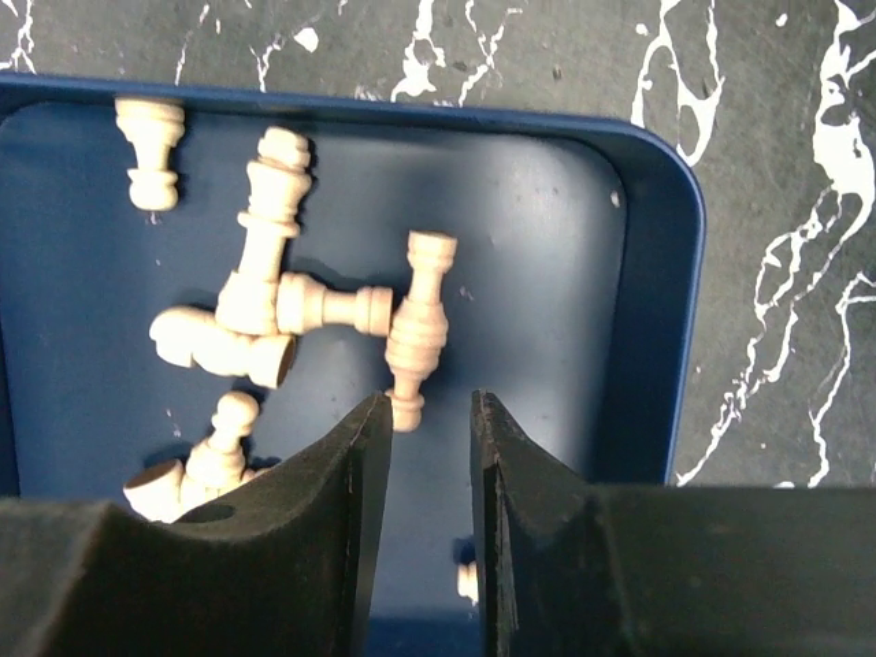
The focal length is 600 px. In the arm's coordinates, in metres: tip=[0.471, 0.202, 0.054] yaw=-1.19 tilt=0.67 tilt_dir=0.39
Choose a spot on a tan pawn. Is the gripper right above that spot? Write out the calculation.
Tan pawn: pixel (419, 331)
Where the gripper would land: (430, 380)
Error right in the image: about -0.003 m
Error up in the image: about 0.015 m
Image right, in the arm's axes = (cos(yaw), sin(yaw)) = (cos(-1.19), sin(-1.19)) = (0.372, -0.928)
Image up, in the arm's axes = (-sin(yaw), cos(yaw)) = (0.928, 0.372)
Move = error right * image right + error up * image up = -0.003 * (0.372, -0.928) + 0.015 * (0.928, 0.372) = (0.013, 0.008) m
New position = tip + move = (0.471, 0.202) + (0.013, 0.008) = (0.484, 0.210) m
Distance to move = sqrt(0.013^2 + 0.008^2) = 0.015 m
Lined up (within 0.02 m)? 0.015 < 0.02, so yes
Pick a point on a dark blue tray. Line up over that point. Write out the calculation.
Dark blue tray: pixel (32, 400)
Where the gripper would land: (430, 380)
Error right in the image: about -0.123 m
Error up in the image: about -0.009 m
Image right, in the arm's axes = (cos(yaw), sin(yaw)) = (cos(-1.19), sin(-1.19)) = (0.372, -0.928)
Image up, in the arm's axes = (-sin(yaw), cos(yaw)) = (0.928, 0.372)
Move = error right * image right + error up * image up = -0.123 * (0.372, -0.928) + (-0.009) * (0.928, 0.372) = (-0.054, 0.111) m
New position = tip + move = (0.471, 0.202) + (-0.054, 0.111) = (0.417, 0.313) m
Distance to move = sqrt((-0.054)^2 + 0.111^2) = 0.123 m
Lined up to begin with (within 0.02 m)? 0.123 >= 0.02, so no
